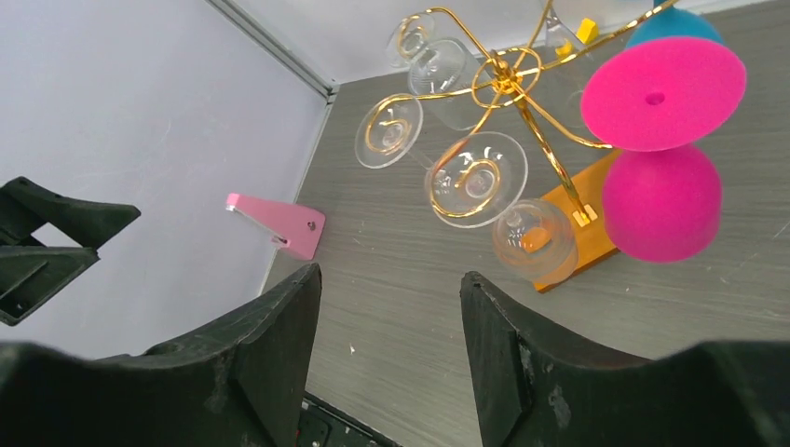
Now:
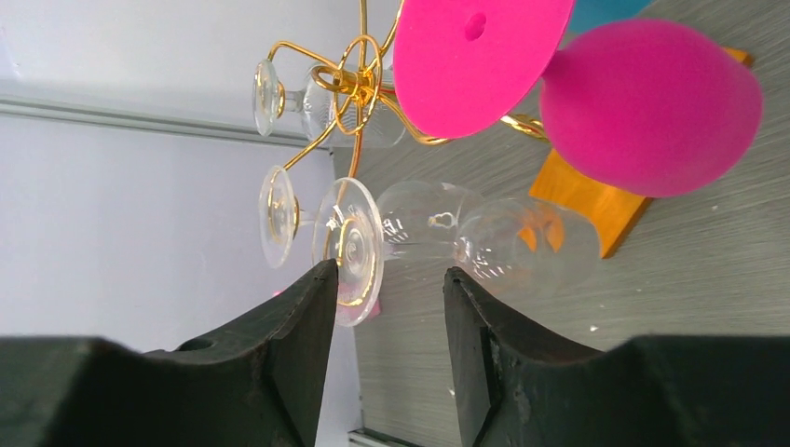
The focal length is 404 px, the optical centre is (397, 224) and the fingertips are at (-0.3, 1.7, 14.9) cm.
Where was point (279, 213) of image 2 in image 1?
[388, 130]
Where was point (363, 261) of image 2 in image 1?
[488, 194]
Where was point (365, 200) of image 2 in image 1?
[520, 155]
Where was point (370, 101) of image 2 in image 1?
[514, 95]
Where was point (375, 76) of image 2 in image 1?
[530, 82]
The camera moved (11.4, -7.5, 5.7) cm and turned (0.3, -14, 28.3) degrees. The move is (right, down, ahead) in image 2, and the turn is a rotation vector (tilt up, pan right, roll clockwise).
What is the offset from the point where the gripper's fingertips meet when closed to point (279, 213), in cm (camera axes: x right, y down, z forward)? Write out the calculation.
Same point in image 1: (388, 130)
Lens distortion: small
With the camera's turn undone = (388, 130) rotated by (-0.3, 14, -28.3) degrees = (440, 123)
Parallax in x = 440 − 279 = 161 px
Pixels from centre = 440 − 397 = 43 px
Depth = (focal length × move right − pixels from centre × move ahead) ÷ parallax = (404 × 11.4 − 43 × 5.7) ÷ 161 = (4605.6 − 245.1) ÷ 161 = 4360.5 ÷ 161 = 27.1 cm
Right of the camera = (x − centre x) × depth ÷ focal length = (279 − 397) × 27.1 ÷ 404 = -7.9 cm
Down from the camera = (y − centre y) × depth ÷ focal length = (213 − 224) × 27.1 ÷ 404 = -0.7 cm
From the fingertips = (right, down, depth) − fingertips = (-7.9, -0.7, 27.1) − (-0.3, 1.7, 14.9) = (-7.6, -2.4, 12.2) cm
Between the fingers? no
